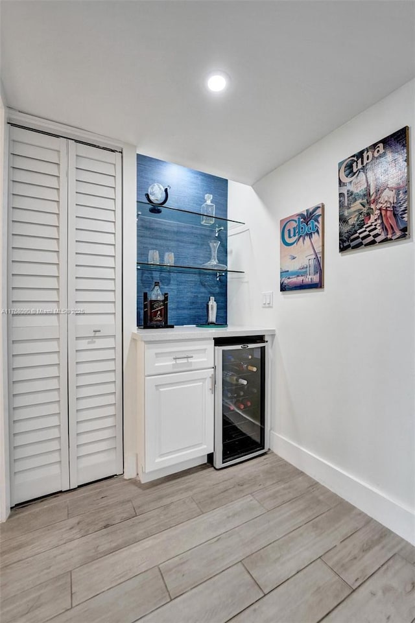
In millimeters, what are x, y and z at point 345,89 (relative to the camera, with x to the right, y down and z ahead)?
(727, -1168, 1430)

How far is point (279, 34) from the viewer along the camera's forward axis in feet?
3.73

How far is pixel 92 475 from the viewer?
183 cm

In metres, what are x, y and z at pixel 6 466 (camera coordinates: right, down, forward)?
(-1.11, 0.86, 1.51)

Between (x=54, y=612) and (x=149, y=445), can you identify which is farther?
(x=149, y=445)

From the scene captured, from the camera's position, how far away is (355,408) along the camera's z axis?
5.38ft

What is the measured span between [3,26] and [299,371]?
93.9 inches

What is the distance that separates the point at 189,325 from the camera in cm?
254

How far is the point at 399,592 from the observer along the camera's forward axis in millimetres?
1120

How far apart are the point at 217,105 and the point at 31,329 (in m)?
1.71

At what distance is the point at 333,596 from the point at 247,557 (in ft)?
1.20

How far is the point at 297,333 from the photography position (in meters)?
2.03

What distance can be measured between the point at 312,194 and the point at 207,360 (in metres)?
1.38

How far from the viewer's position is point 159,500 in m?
1.67

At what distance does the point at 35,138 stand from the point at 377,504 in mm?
2894

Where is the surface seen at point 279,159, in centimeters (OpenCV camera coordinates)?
(56, -117, 210)

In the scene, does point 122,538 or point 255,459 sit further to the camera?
point 255,459

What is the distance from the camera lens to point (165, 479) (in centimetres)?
187

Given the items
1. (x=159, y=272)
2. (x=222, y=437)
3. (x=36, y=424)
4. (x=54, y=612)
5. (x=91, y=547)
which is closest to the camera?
(x=54, y=612)

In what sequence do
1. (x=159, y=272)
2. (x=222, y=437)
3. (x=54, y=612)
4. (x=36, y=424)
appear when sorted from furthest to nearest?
(x=159, y=272), (x=222, y=437), (x=36, y=424), (x=54, y=612)

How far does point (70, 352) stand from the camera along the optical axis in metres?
1.74

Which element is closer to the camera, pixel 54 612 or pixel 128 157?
pixel 54 612

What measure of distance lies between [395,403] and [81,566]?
1.72m
